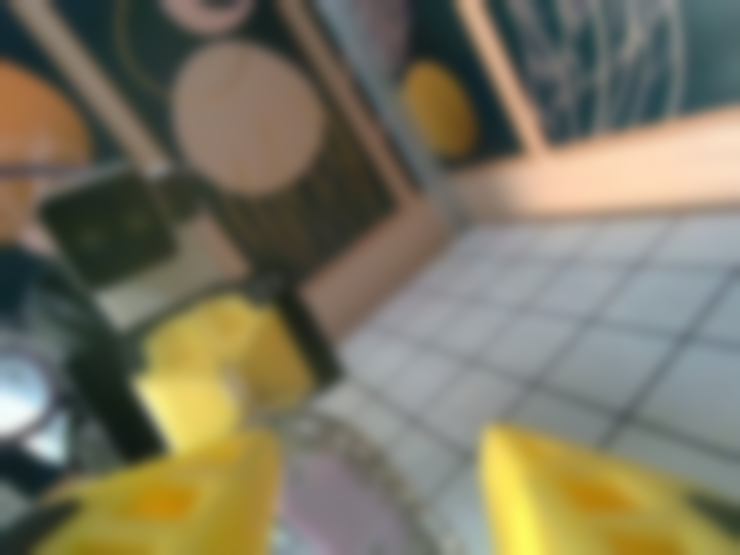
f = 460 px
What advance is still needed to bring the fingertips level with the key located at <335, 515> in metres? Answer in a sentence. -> I'd say 0.017 meters.
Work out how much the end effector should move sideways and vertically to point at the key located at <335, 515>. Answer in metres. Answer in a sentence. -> Correction is 0.012 meters left and 0.044 meters down.
